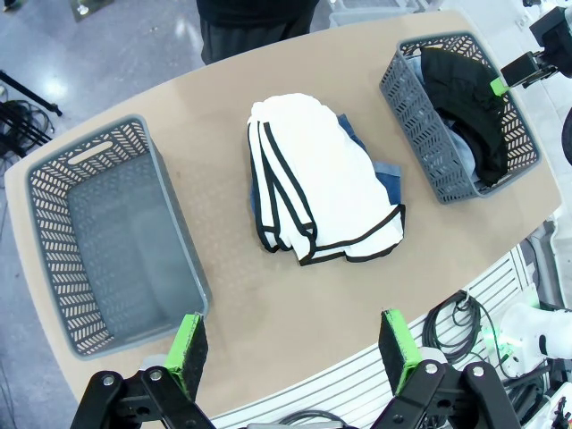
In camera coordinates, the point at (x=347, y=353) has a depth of 52 cm.
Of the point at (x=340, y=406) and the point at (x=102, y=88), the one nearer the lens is the point at (x=340, y=406).
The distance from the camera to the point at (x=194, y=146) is 54 cm.
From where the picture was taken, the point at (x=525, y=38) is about 122 cm away.
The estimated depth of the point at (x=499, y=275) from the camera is 72 cm.
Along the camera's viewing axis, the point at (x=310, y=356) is 51 cm out.
